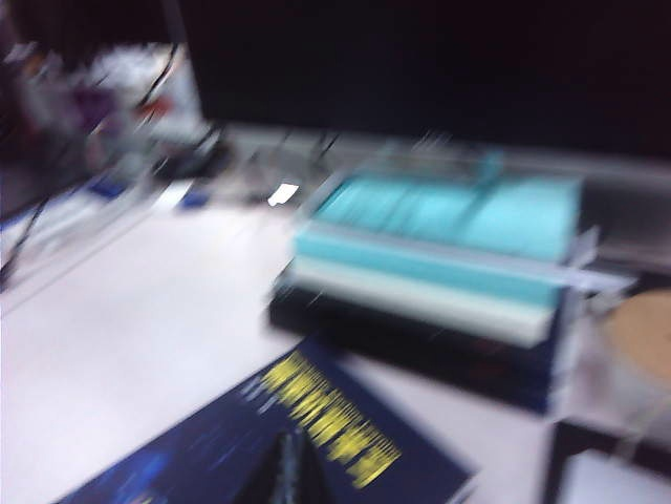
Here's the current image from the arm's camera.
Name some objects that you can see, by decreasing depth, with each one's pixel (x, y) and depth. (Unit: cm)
1. black monitor: [38, 163]; 90.3 cm
2. dark blue book: [525, 378]; 39.9 cm
3. dark blue book: [300, 429]; 39.0 cm
4. round cardboard lid: [640, 330]; 36.6 cm
5. black monitor: [592, 75]; 34.6 cm

